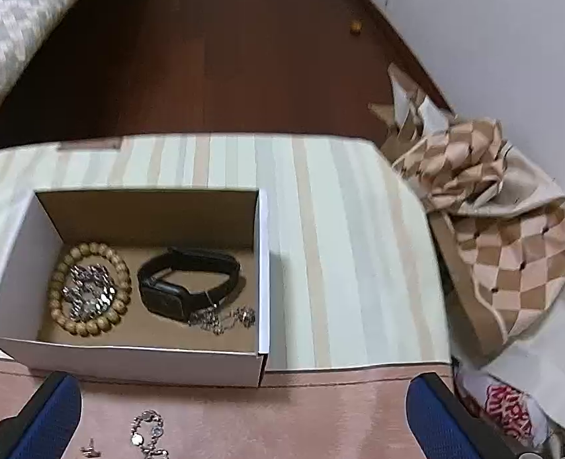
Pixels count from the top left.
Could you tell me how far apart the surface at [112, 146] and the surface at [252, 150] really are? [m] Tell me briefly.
~0.143 meters
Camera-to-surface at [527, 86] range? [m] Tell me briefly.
The surface at [527, 86] sits about 0.764 meters away.
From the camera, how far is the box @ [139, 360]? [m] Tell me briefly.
Approximately 0.214 meters.
